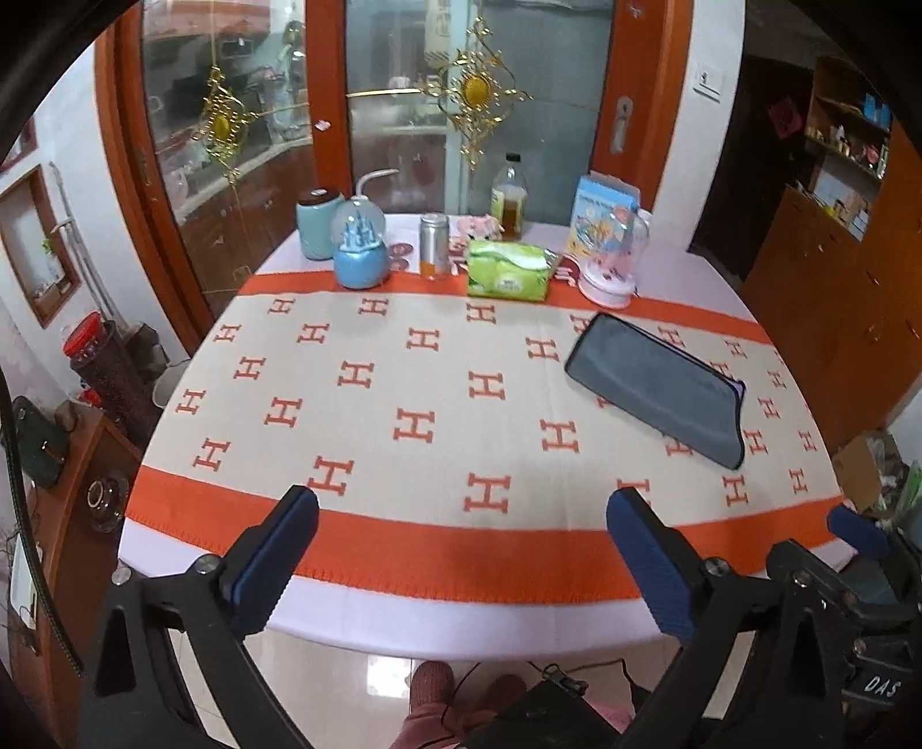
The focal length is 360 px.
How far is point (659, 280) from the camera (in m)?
0.685
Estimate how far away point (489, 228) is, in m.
0.637
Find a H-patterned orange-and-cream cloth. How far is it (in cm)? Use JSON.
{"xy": [462, 469], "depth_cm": 38.6}
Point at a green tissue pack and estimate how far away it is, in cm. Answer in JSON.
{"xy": [501, 269], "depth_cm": 54.7}
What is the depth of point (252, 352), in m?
0.487
